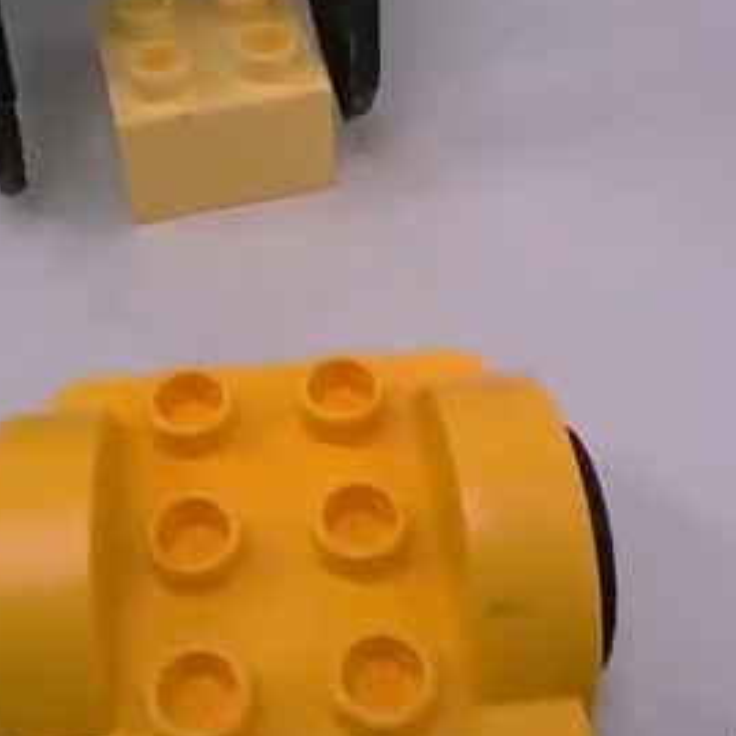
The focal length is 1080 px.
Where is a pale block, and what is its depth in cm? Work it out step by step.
Pixel: (217, 99)
Edges: (110, 111), (320, 70)
Size in pixels = √((320 - 110)² + (111 - 70)²) = 214 px
Physical size ≈ 3.1 cm
Depth = focal length × physical size / size in pixels = 1080 × 3.1 / 214 = 15.6 cm
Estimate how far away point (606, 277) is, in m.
0.154
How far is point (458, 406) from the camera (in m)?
0.103
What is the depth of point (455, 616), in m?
0.098
